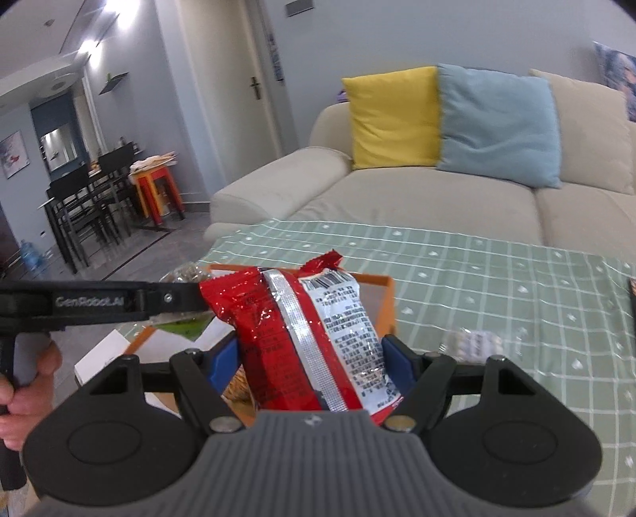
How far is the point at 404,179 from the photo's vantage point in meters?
0.914

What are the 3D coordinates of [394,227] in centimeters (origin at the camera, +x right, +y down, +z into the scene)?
(19.0, -9.7, 68.5)

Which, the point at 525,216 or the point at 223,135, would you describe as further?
the point at 223,135

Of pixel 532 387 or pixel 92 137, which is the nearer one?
pixel 532 387

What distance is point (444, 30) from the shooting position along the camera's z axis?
2.921 ft

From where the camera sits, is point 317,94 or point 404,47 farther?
point 317,94

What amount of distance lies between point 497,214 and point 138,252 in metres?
2.414

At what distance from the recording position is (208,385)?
0.235ft

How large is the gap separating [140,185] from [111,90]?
1.447 m

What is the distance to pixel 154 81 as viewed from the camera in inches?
74.88

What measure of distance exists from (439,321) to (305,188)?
28.55 inches

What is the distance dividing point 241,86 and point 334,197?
224.4 cm

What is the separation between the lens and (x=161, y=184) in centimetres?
231.1

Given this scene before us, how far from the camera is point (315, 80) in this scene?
1.362 m

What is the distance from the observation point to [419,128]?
0.952 meters

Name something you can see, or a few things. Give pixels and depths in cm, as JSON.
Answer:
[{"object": "glossy red foil snack bag", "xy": [302, 338], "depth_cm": 12.1}]

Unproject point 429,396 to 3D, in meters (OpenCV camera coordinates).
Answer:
(0.029, 0.033, 0.067)

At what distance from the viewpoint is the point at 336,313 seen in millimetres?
131
